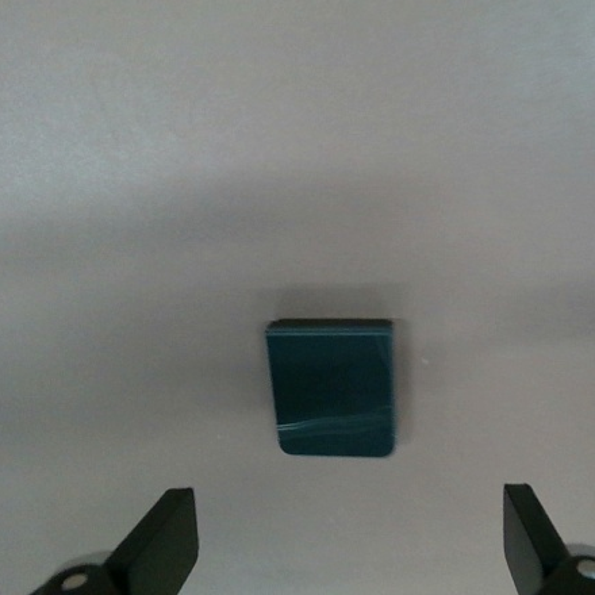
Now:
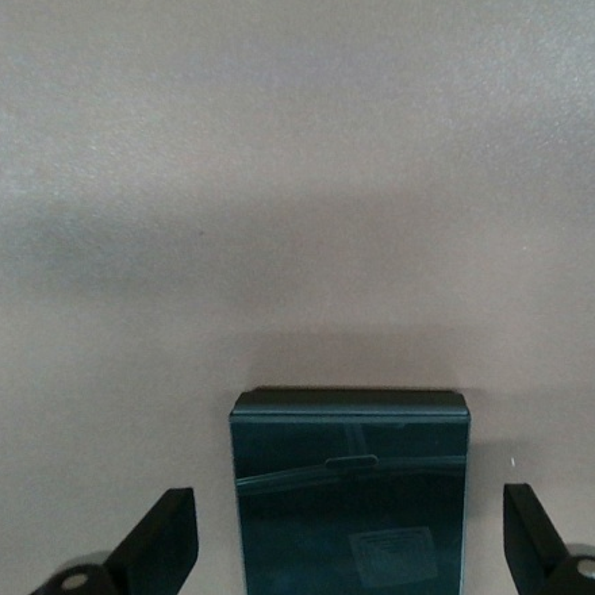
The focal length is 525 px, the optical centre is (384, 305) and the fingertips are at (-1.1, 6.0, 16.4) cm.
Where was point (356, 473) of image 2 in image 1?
[346, 366]
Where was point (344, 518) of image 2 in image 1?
[338, 391]
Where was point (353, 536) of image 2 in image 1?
[341, 401]
